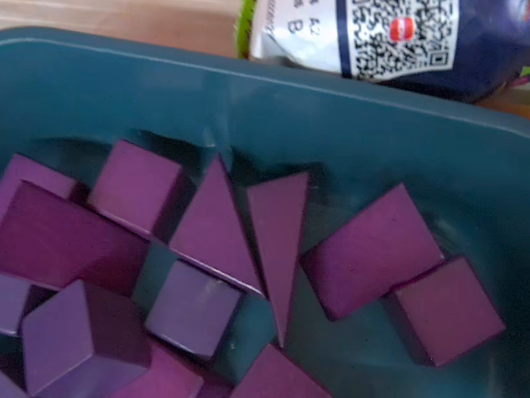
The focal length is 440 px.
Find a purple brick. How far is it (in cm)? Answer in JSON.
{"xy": [382, 249], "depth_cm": 16.4}
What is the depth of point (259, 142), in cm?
17.4
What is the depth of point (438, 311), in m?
0.156
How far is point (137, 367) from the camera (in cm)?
16.4
